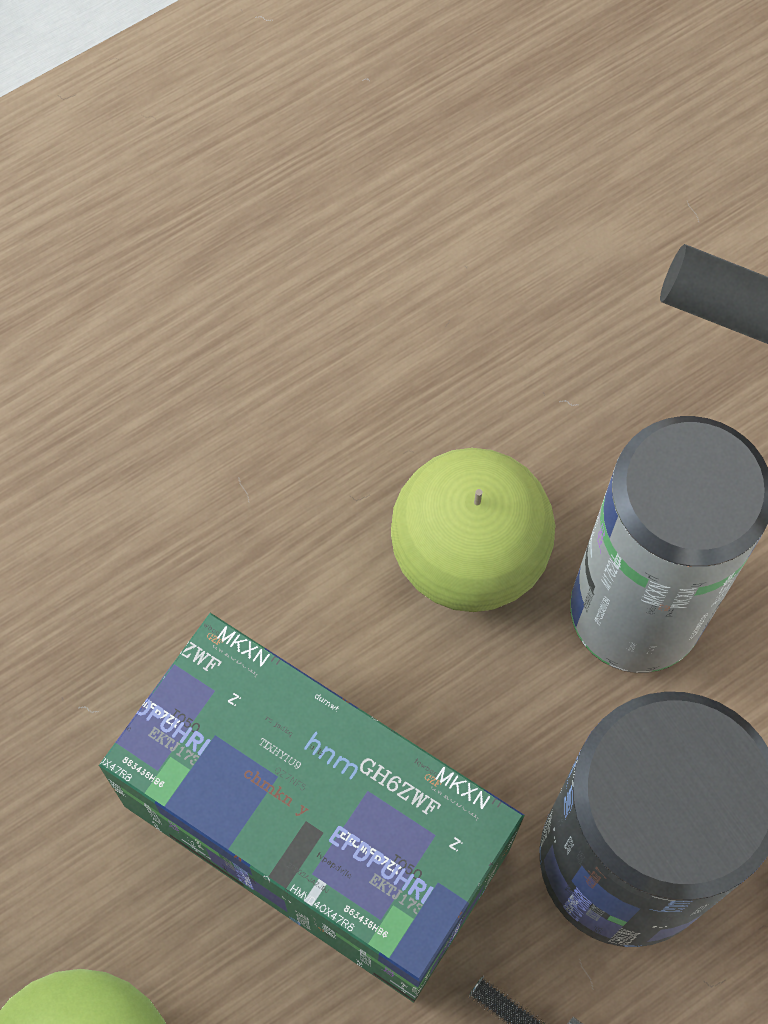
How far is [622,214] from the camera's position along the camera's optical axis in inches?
29.88

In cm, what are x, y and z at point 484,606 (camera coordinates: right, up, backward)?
(3.8, -3.6, -66.3)

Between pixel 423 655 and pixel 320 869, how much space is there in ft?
0.411

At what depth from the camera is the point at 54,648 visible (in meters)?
0.685

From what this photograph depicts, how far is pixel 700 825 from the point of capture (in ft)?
1.772

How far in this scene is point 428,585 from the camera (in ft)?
2.160

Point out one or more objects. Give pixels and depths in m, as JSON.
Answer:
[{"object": "box", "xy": [311, 805], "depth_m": 0.592}]

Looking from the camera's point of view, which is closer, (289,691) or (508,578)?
(289,691)

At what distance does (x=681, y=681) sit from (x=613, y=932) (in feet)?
0.366

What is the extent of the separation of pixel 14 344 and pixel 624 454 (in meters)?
0.287

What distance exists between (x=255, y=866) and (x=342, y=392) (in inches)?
8.74

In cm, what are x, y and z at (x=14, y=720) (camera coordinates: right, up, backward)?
(-14.3, -8.1, -67.5)

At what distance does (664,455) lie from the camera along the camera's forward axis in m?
0.572

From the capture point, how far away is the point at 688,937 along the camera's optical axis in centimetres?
64.8

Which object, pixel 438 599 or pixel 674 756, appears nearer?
pixel 674 756

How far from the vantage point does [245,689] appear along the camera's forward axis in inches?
23.87

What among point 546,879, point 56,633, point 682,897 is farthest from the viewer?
point 56,633

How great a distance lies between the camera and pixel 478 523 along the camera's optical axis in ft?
2.115
